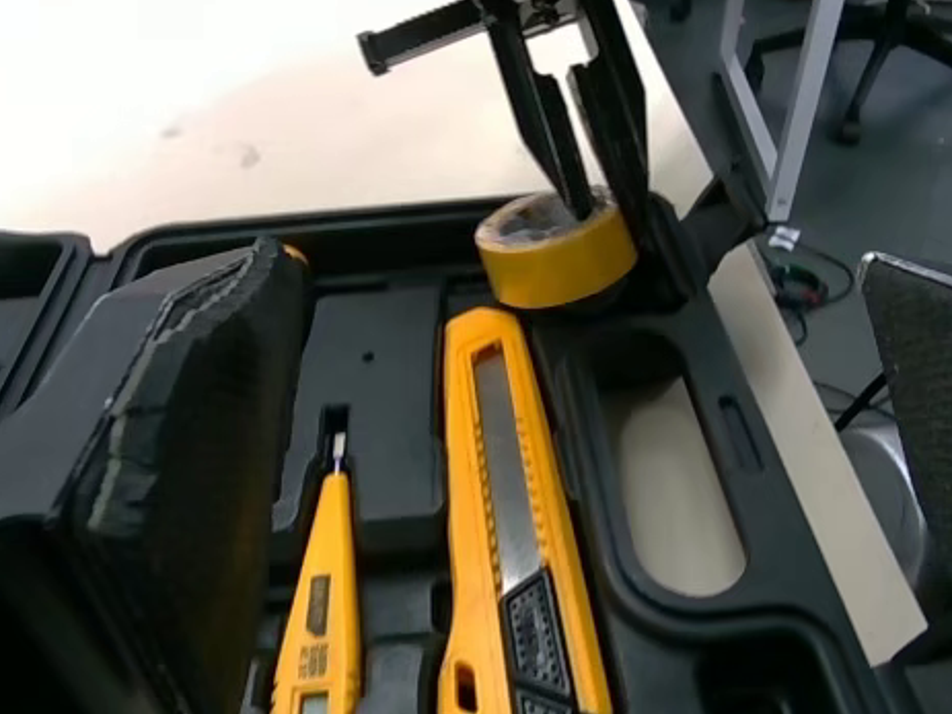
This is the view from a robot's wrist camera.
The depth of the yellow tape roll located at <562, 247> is 229 millimetres.
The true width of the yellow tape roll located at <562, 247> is 42 millimetres.
